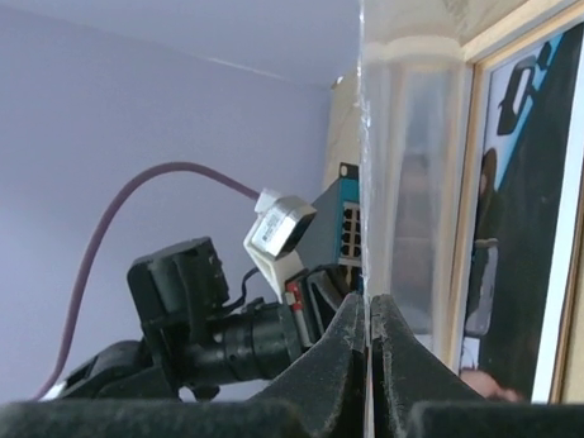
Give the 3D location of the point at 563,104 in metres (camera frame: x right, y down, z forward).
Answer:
(0.162, -0.069, 0.313)

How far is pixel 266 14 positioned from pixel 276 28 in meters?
0.032

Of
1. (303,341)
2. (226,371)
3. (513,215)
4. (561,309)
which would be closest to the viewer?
(561,309)

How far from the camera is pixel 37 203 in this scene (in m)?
0.842

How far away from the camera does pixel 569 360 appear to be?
0.914 feet

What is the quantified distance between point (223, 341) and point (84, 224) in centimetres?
49.4

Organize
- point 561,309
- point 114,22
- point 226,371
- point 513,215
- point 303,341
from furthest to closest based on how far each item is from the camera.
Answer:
point 114,22 > point 226,371 > point 303,341 > point 513,215 > point 561,309

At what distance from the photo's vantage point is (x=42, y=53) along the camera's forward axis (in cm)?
88.4

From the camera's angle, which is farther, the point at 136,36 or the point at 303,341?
the point at 136,36

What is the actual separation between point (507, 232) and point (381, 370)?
29.1 centimetres

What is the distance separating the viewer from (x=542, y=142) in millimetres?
327

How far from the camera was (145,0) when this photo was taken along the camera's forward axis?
2.665ft

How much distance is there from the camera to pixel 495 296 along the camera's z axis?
1.149ft

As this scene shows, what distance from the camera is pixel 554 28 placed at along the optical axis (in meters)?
0.335

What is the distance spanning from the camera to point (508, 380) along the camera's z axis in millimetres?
322

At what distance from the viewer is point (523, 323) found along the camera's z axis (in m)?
0.316

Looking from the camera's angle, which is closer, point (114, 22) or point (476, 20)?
point (476, 20)

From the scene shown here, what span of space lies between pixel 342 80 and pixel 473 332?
1.970ft

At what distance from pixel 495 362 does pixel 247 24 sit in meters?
0.646

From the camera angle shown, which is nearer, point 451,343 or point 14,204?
point 451,343

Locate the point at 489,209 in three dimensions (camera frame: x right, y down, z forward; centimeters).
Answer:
(14.1, -0.7, 37.8)

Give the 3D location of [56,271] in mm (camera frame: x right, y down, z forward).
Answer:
(-327, 76, 828)

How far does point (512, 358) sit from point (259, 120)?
698 millimetres
